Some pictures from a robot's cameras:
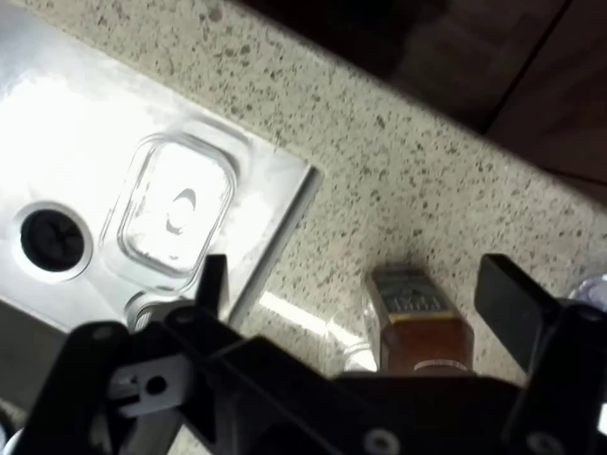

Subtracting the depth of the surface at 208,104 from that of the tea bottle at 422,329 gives -3 in.
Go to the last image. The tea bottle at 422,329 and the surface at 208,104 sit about 10 in from each other.
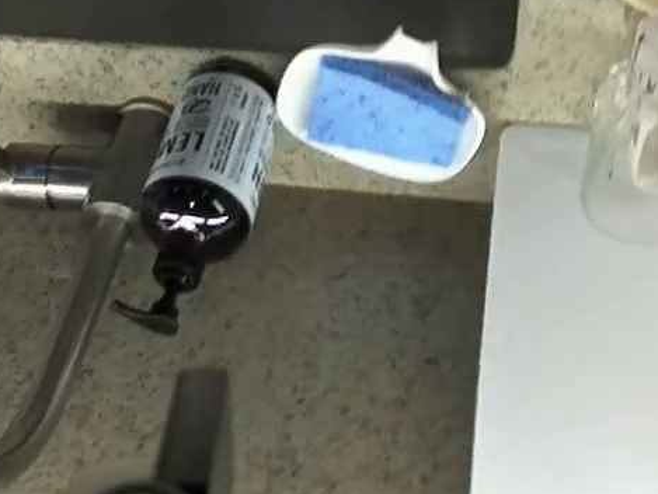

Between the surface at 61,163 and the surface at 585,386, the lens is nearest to the surface at 585,386.
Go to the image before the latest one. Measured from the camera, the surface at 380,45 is 48 in away.
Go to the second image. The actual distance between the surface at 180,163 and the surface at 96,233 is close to 3 in.
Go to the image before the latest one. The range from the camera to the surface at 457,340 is 13 in.
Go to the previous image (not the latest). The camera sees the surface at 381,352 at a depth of 14 in.
